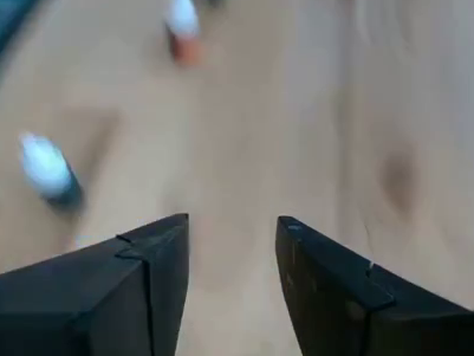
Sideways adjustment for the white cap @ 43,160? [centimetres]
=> I'd say 7.9 centimetres to the left.
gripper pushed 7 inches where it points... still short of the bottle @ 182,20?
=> no
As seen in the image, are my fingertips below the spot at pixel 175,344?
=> No.
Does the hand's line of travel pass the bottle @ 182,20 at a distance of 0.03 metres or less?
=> no
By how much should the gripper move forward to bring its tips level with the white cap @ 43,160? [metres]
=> 0.060 metres.
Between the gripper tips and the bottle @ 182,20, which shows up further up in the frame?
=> The bottle @ 182,20 is further up in the frame.
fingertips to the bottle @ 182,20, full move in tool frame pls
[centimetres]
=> Move the gripper 2.2 centimetres to the left, 5.7 centimetres up and 14.6 centimetres forward.
